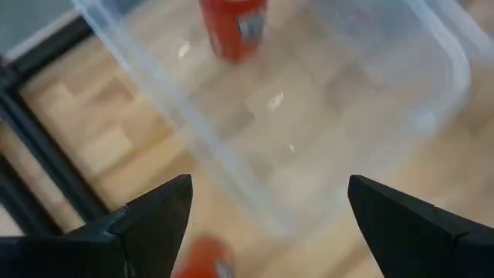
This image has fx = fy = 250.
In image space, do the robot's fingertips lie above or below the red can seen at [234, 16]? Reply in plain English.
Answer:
The robot's fingertips appear below the red can seen at [234, 16] in the photo.
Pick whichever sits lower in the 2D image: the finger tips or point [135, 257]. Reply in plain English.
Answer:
In the 2D image, point [135, 257] appears lower than the finger tips.
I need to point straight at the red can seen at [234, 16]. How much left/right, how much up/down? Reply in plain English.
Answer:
The offset is 24 mm to the left and 85 mm up.
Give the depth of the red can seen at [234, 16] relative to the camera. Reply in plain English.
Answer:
It's about 224 mm away.
